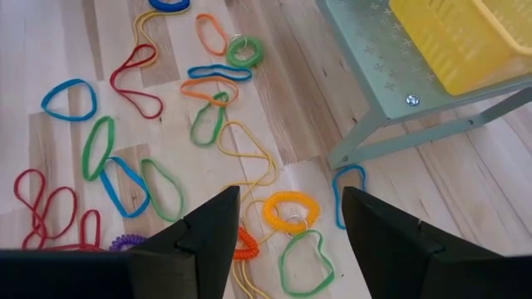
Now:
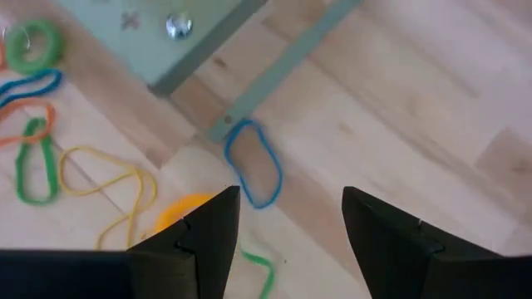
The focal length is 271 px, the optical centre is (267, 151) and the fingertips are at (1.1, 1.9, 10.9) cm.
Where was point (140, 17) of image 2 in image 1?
[395, 87]
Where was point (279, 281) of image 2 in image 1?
[332, 287]
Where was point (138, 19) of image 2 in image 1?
[394, 88]
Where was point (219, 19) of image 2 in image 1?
[432, 106]
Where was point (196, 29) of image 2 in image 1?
[419, 105]
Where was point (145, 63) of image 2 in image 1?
[390, 108]
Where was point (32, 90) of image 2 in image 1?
[230, 75]
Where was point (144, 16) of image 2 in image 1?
[397, 88]
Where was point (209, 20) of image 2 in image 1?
[427, 104]
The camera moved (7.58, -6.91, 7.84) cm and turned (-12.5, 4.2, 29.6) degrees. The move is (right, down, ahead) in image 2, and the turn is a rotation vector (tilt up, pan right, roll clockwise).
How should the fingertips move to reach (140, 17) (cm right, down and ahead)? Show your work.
Same point in image 1: (395, 87)
Lens distortion: small
Without the rotation = (395, 87) rotated by (12.5, -4.2, -29.6) degrees = (317, -31)
Shift in x = 317 - 140 = 177 px
Pixels from centre = 317 - 267 = 50 px
Depth = (focal length * move right - pixels from centre * move ahead) / shift = (271 * 7.58 - 50 * 7.84) / 177 = (2054.18 - 392) / 177 = 1662.18 / 177 = 9.4 cm
Right of the camera = (x - centre x) * depth / focal length = (140 - 267) * 9.4 / 271 = -4.4 cm
Down from the camera = (y - centre y) * depth / focal length = (17 - 151) * 9.4 / 271 = -4.6 cm
From the fingertips = (right, down, depth) - fingertips = (-4.4, -4.6, 9.4) - (1.1, 1.9, 10.9) = (-5.5, -6.5, -1.5) cm
Between the fingers? no
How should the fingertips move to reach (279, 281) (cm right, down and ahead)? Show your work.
Same point in image 1: (332, 287)
Lens distortion: small
Without the rotation = (332, 287) rotated by (12.5, -4.2, -29.6) degrees = (348, 180)
Shift in y = 180 - 281 = -101 px
Pixels from centre = 180 - 151 = 29 px
Depth = (focal length * move down - pixels from centre * move ahead) / shift = (271 * (-6.91) - 29 * 7.84) / (-101) = (-1872.61 - 227.36) / (-101) = -2099.97 / (-101) = 20.8 cm
Right of the camera = (x - centre x) * depth / focal length = (279 - 267) * 20.8 / 271 = 0.9 cm
Down from the camera = (y - centre y) * depth / focal length = (281 - 151) * 20.8 / 271 = 10.0 cm
From the fingertips = (right, down, depth) - fingertips = (0.9, 10.0, 20.8) - (1.1, 1.9, 10.9) = (-0.2, 8.1, 9.9) cm
Between the fingers? no
